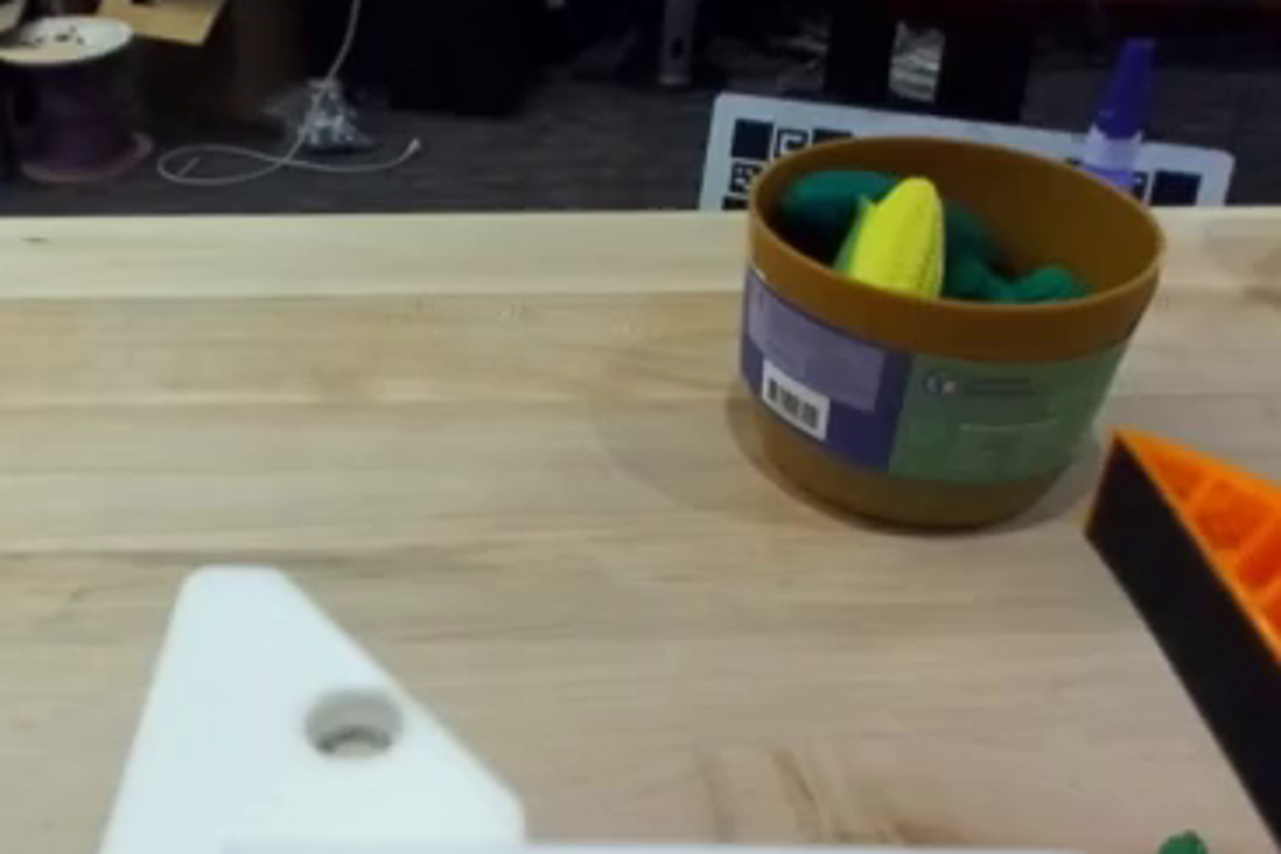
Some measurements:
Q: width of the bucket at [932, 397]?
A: Around 123 millimetres
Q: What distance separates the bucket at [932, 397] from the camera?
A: Around 416 millimetres
